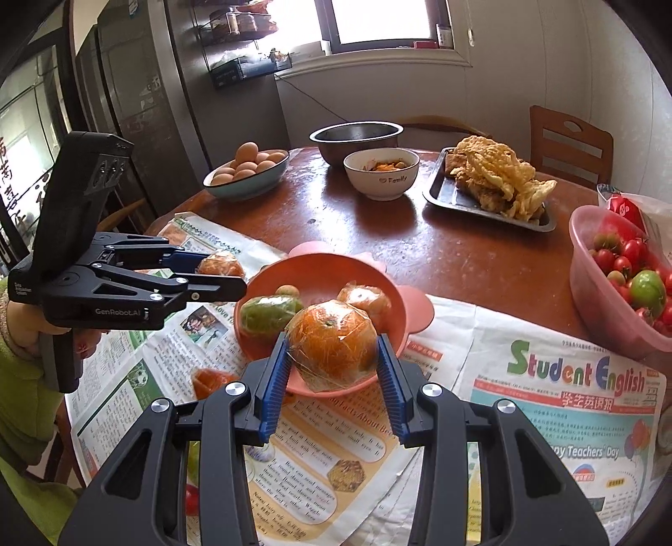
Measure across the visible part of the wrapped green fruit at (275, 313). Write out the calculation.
True span ≈ 5.3 cm
Opposite edges: (240, 328), (301, 303)
Span in the image = √((301 − 240)² + (328 − 303)²) = 66 px
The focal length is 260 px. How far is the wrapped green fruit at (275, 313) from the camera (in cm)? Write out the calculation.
Depth = focal length × true span / span in the image = 260 × 5.3 / 66 = 20.9 cm
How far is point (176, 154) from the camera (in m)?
0.711
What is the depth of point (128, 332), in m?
0.253
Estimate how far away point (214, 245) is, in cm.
34.9
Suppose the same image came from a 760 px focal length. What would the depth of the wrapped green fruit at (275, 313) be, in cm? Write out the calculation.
Depth = focal length × true span / span in the image = 760 × 5.3 / 66 = 61.0 cm
